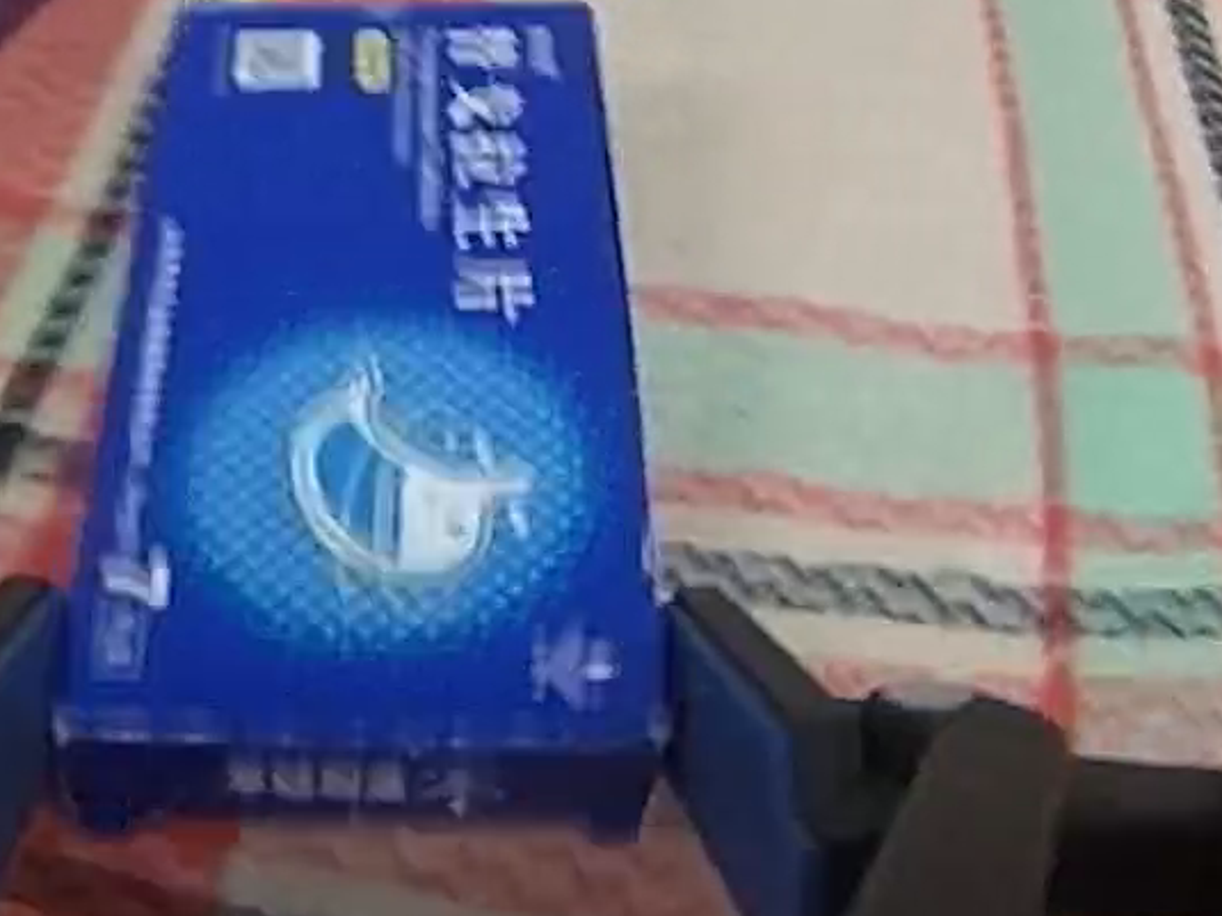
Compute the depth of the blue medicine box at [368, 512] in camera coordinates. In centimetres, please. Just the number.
14.4
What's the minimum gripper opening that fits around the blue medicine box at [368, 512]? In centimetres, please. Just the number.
4.8
